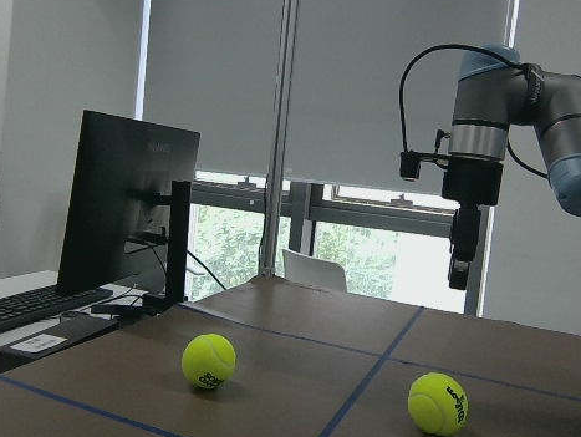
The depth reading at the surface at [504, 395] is 32.7 inches.
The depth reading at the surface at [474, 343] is 42.1 inches.
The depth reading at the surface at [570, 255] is 87.8 inches.
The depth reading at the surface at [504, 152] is 29.4 inches.
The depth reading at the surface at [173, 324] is 39.0 inches.
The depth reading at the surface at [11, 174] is 87.5 inches.
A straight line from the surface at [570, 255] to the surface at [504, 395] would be 63.1 inches long.
